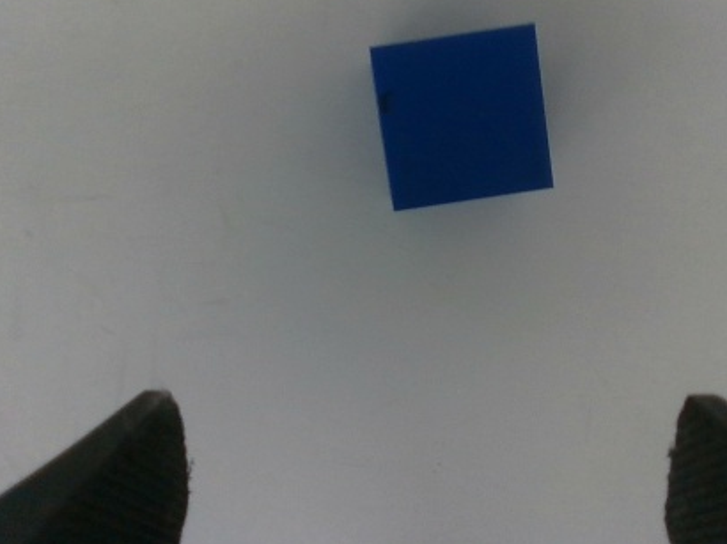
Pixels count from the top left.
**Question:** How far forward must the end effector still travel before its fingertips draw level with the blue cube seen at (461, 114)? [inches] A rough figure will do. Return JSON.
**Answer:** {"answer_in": 5}

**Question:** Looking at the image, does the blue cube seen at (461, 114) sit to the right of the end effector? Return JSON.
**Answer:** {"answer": true}

